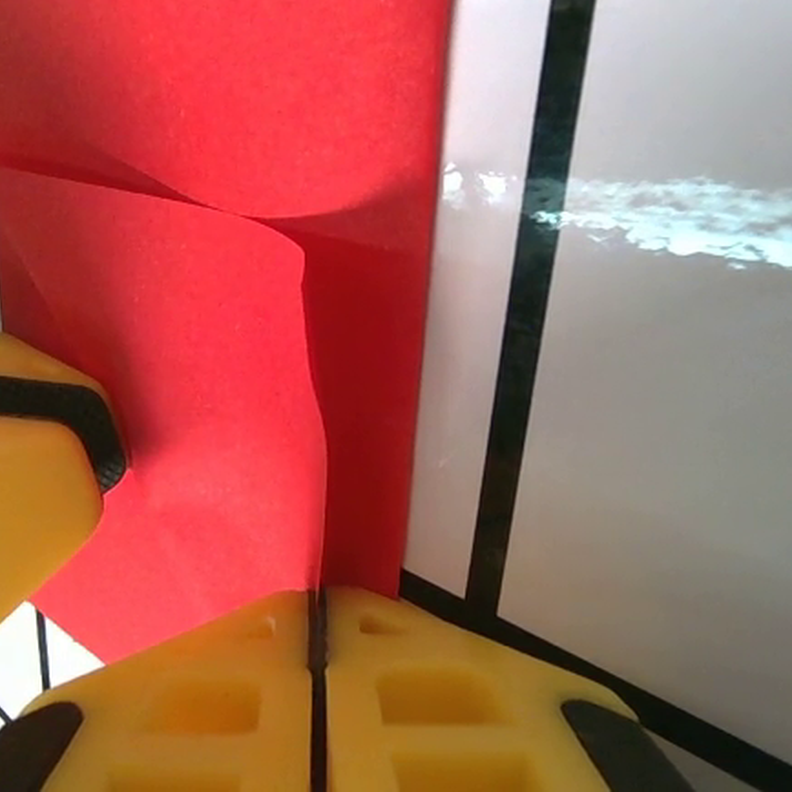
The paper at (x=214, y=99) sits 0.09 metres from the camera.
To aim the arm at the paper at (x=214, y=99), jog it 0.01 metres to the left and 0.06 metres up.
